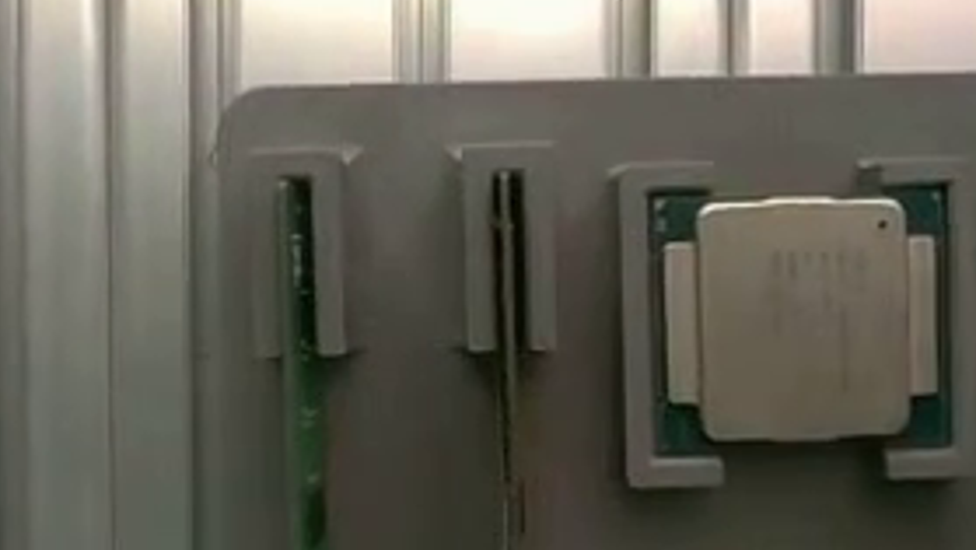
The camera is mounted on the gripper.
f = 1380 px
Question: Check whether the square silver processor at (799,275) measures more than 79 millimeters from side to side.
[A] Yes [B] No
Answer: B

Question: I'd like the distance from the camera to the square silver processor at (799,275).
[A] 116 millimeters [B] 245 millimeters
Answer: B

